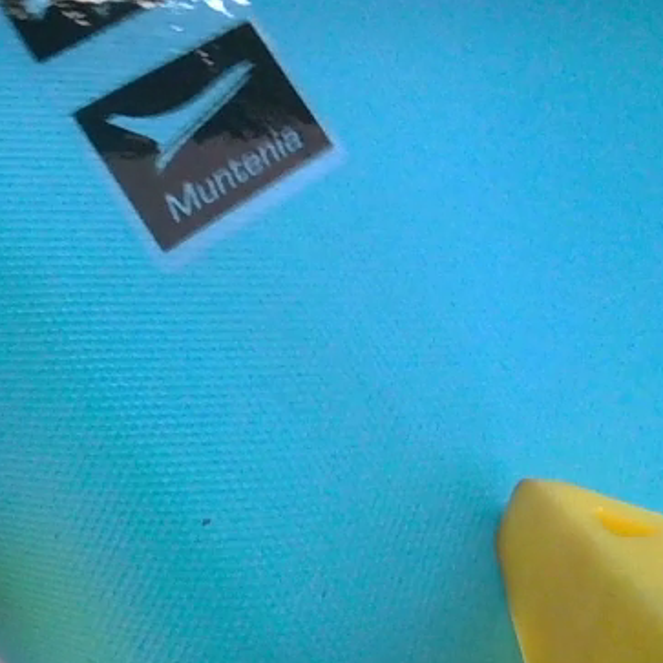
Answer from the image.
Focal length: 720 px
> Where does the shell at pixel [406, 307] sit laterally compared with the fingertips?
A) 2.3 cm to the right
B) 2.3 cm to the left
A
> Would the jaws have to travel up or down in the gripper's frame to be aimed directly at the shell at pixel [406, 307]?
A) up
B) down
A
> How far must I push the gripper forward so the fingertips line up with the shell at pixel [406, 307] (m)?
0.021 m
